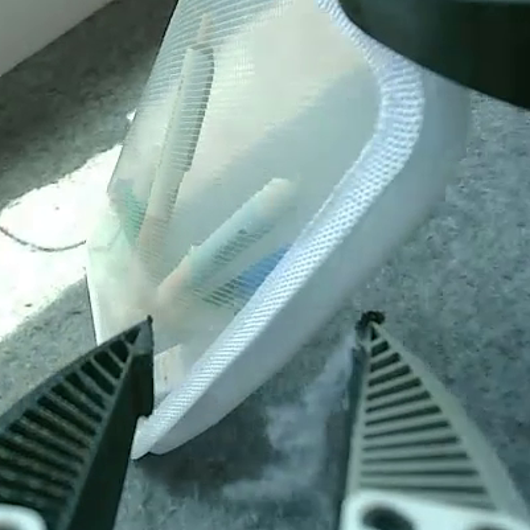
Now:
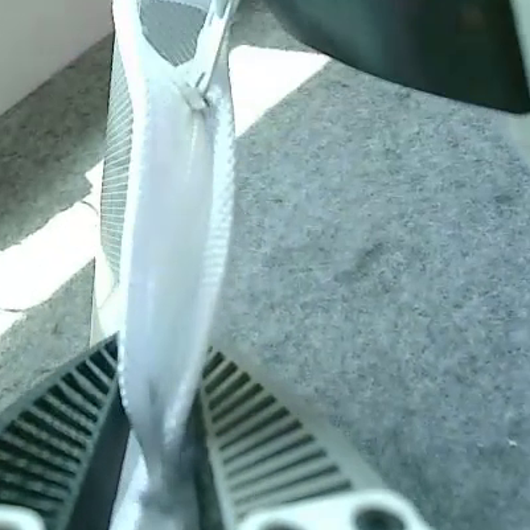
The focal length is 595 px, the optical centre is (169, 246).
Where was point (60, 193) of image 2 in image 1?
[99, 133]
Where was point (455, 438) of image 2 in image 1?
[493, 410]
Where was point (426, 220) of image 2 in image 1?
[482, 186]
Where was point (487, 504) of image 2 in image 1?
[522, 478]
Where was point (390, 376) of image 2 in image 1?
[431, 343]
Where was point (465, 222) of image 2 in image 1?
[524, 191]
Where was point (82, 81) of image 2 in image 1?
[129, 18]
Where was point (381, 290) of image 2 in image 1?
[428, 255]
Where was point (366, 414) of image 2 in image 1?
hidden
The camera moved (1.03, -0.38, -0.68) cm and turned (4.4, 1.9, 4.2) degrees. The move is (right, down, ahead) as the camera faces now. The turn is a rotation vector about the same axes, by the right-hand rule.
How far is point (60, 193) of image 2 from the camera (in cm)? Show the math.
Same point in image 1: (99, 133)
Lens distortion: small
Without the rotation = (99, 133) rotated by (-4.4, -1.9, -4.2) degrees = (73, 185)
Parallax in x = 73 − 60 = 13 px
Pixels from centre = 73 − 169 = -96 px
Depth = (focal length × move right − pixels from centre × move ahead) / parallax = (595 × 1.03 − (-96) × (-0.68)) / 13 = (612.85 − 65.28) / 13 = 547.57 / 13 = 42.1 cm
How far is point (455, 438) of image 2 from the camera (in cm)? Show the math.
Same point in image 1: (493, 410)
Lens distortion: small
Without the rotation = (493, 410) rotated by (-4.4, -1.9, -4.2) degrees = (488, 433)
Parallax in x = 488 − 455 = 33 px
Pixels from centre = 488 − 169 = 319 px
Depth = (focal length × move right − pixels from centre × move ahead) / parallax = (595 × 1.03 − 319 × (-0.68)) / 33 = (612.85 − (-216.92)) / 33 = 829.77 / 33 = 25.1 cm
